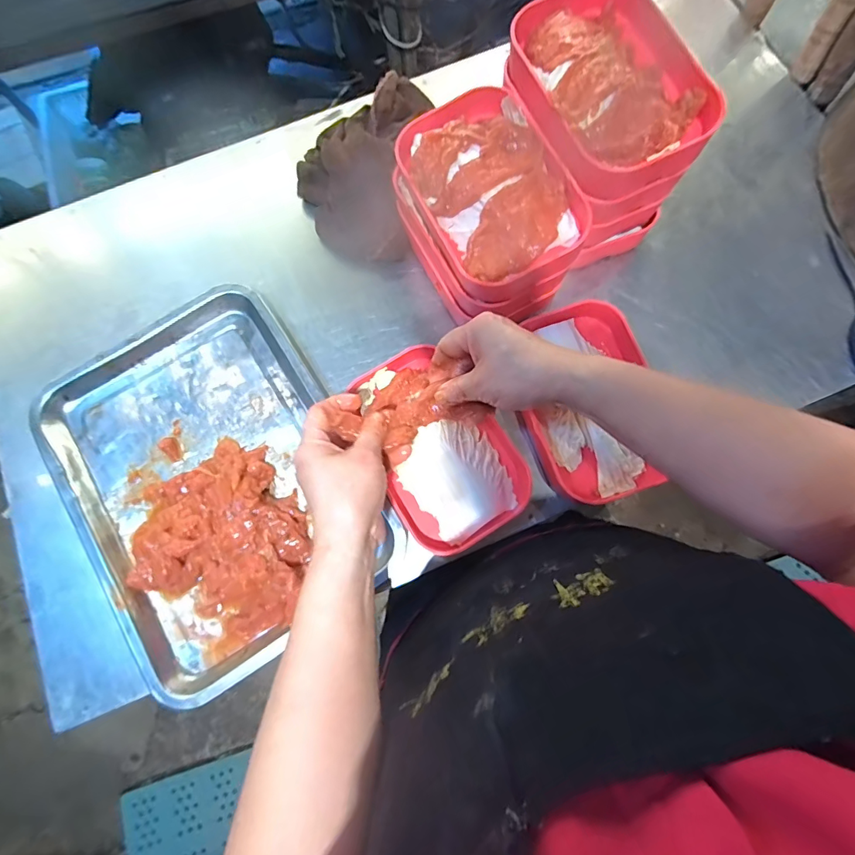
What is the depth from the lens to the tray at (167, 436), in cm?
43.4
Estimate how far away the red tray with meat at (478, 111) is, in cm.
40.5
